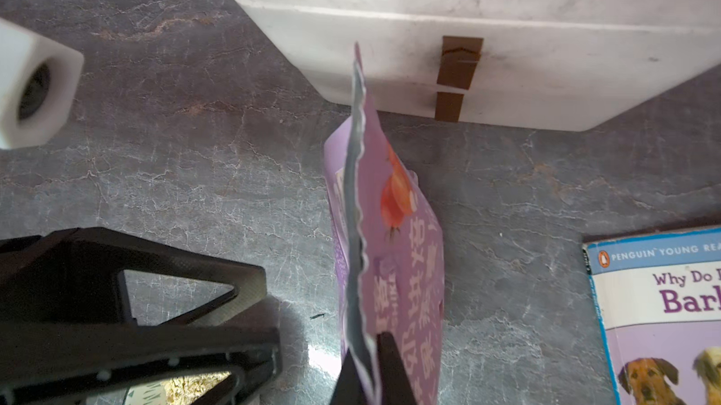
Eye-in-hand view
Quick one: lateral offset from the jaws to the blue-edged book at [709, 335]? Right 0.254 m
Along the direction of approach, how far does the blue-edged book at [709, 335] lie ahead of the tips? 0.094 m
